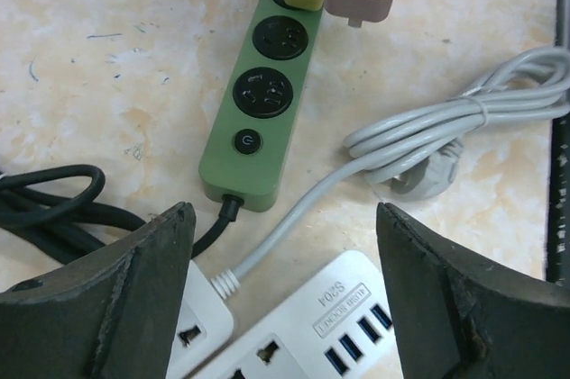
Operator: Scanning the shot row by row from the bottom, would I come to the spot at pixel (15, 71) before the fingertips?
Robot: No
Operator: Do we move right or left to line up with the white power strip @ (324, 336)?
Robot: Right
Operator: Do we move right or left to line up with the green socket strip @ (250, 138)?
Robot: Left
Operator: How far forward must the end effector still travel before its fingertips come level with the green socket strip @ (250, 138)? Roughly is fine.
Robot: ~0.07 metres
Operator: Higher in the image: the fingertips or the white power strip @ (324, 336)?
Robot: The fingertips
